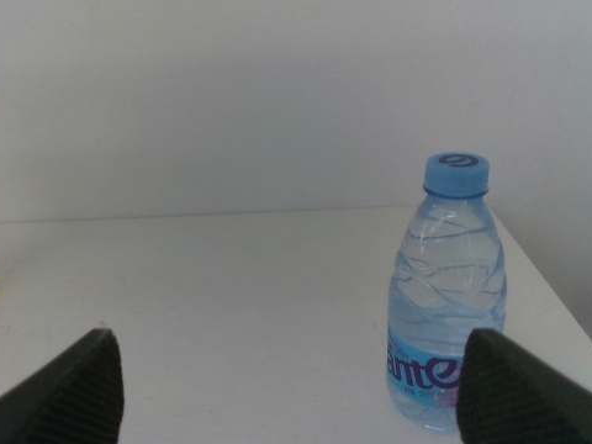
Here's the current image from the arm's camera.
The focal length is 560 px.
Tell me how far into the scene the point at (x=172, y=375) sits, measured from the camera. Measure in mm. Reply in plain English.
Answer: Measured from the camera, the point at (x=172, y=375) is 387 millimetres away.
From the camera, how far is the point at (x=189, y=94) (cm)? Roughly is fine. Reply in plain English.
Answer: In this image, the depth of the point at (x=189, y=94) is roughly 59 centimetres.
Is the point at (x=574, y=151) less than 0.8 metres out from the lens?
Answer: yes
